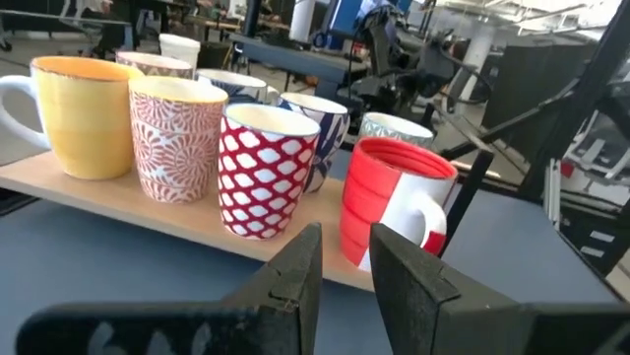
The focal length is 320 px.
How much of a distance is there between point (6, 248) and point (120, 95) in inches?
6.31

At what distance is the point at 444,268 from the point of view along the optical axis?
0.237 ft

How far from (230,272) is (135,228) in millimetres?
114

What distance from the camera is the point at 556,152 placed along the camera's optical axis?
27.58 inches

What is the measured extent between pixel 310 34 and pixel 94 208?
1132 millimetres

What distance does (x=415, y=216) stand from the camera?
23.3 centimetres

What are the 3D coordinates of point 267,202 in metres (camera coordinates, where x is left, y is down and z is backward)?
(0.042, 0.018, -0.264)

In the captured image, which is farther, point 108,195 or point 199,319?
point 108,195

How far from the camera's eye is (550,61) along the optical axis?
352.7cm

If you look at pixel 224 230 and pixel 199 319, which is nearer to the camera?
pixel 199 319

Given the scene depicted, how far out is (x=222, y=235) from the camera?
0.282 metres

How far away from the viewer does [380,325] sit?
28.2 centimetres

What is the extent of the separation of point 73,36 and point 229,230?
4562 millimetres

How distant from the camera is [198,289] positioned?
0.273m

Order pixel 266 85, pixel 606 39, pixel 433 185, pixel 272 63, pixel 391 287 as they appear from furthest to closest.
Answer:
1. pixel 272 63
2. pixel 606 39
3. pixel 266 85
4. pixel 433 185
5. pixel 391 287

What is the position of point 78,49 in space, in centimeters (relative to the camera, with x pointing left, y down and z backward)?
(260.6, -142.2, -342.8)

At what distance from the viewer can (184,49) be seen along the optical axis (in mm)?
3088

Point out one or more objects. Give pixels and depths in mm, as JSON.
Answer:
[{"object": "red mug", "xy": [394, 201], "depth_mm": 237}]
